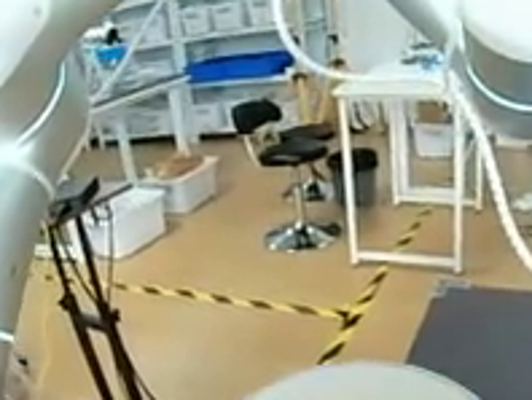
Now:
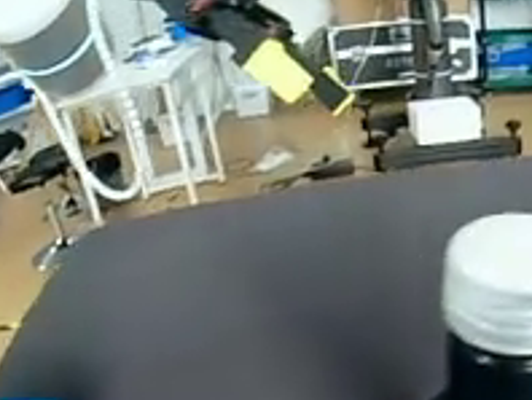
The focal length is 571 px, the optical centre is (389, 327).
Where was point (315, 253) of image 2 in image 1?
out of view
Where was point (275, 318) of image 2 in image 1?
out of view
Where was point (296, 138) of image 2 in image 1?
out of view
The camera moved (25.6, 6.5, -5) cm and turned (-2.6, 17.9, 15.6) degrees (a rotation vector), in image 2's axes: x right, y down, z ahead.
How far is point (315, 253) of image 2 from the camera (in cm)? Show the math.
Match in image 1: out of view, so can't triangulate
Estimated depth ≈ 54.7 cm
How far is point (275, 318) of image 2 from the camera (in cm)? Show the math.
Match in image 1: out of view, so can't triangulate
Estimated depth ≈ 46.8 cm
